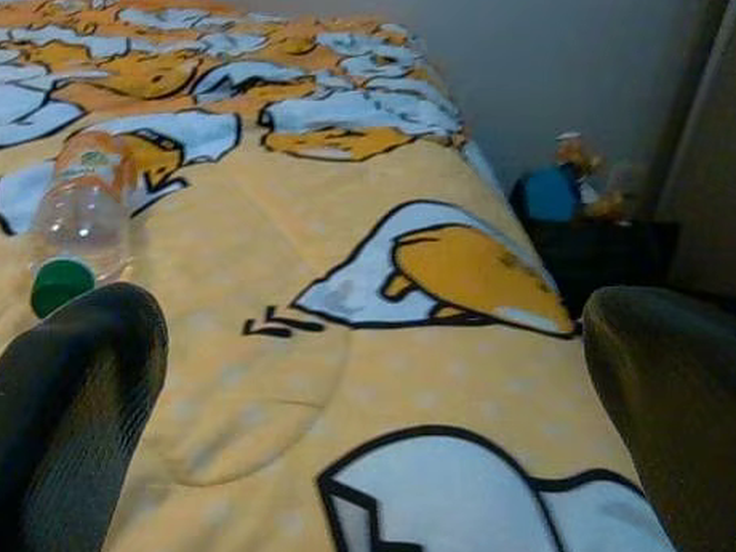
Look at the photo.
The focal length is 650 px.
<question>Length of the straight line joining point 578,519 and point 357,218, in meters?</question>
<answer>about 0.249 meters</answer>
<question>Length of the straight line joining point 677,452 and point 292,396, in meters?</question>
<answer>about 0.225 meters</answer>
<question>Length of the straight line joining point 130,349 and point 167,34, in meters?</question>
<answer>about 1.024 meters</answer>
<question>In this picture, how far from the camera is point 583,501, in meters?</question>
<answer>about 0.266 meters</answer>
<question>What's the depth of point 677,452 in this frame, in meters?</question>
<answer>about 0.085 meters</answer>
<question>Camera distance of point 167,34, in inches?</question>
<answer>about 39.0 inches</answer>
